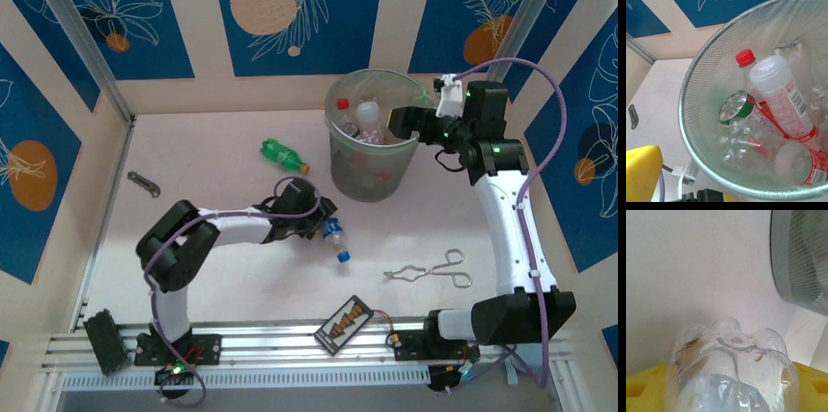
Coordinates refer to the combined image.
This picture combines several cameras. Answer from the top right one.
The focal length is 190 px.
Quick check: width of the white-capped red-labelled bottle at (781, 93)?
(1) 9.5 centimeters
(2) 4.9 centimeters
2
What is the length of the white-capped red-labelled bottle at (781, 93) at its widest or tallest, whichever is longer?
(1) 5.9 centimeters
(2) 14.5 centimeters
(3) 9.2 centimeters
2
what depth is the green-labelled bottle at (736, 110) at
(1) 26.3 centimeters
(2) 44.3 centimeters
1
